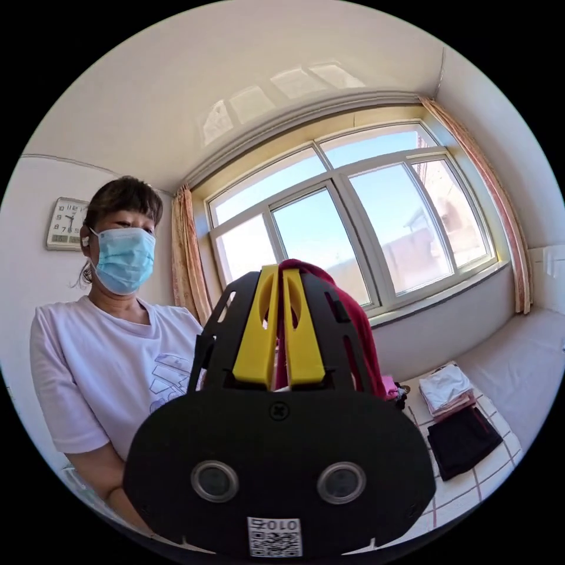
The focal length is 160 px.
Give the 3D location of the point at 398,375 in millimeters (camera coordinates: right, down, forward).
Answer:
(860, 640, 927)

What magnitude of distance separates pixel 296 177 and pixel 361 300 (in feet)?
4.282

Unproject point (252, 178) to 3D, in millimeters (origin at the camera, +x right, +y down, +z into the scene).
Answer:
(-326, -1218, 1560)

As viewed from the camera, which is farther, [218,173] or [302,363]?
[218,173]

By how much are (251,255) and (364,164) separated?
1414mm

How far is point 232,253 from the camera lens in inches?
64.86

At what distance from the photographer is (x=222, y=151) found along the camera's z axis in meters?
1.327

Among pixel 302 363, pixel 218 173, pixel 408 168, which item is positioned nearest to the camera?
pixel 302 363

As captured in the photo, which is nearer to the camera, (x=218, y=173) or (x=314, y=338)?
(x=314, y=338)

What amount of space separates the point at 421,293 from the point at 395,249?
0.407m

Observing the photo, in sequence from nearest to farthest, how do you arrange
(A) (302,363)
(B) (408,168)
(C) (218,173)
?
(A) (302,363)
(B) (408,168)
(C) (218,173)

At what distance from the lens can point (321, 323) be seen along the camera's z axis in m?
0.078

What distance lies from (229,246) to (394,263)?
158.0 cm

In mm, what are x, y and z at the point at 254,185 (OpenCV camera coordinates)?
(-295, -1122, 1568)

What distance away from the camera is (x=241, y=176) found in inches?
62.69

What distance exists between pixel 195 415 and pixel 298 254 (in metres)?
1.437

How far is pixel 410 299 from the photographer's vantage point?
3.395 feet

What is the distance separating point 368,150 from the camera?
3.788ft

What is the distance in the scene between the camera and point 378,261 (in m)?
1.158

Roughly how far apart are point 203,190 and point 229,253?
88.3 cm

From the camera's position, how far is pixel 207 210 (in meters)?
1.745

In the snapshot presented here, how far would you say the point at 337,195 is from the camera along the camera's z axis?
126.2cm

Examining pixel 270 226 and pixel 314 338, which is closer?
pixel 314 338
